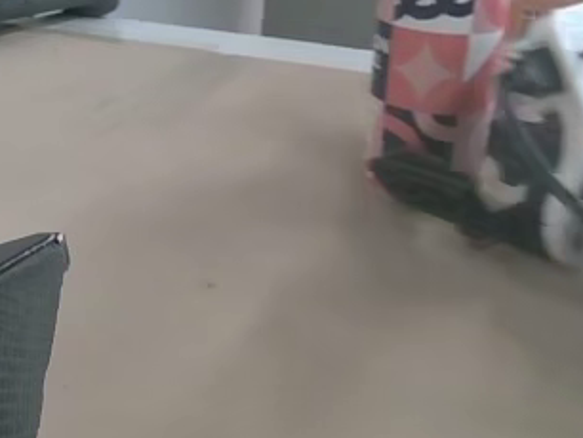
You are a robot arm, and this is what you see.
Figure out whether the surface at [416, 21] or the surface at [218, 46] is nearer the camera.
The surface at [416, 21].
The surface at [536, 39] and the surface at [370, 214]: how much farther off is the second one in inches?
About 2.6 inches.
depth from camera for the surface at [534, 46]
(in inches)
About 13.5 inches.
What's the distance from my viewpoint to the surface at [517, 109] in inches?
About 13.9 inches.
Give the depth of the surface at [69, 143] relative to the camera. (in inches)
About 18.8 inches.
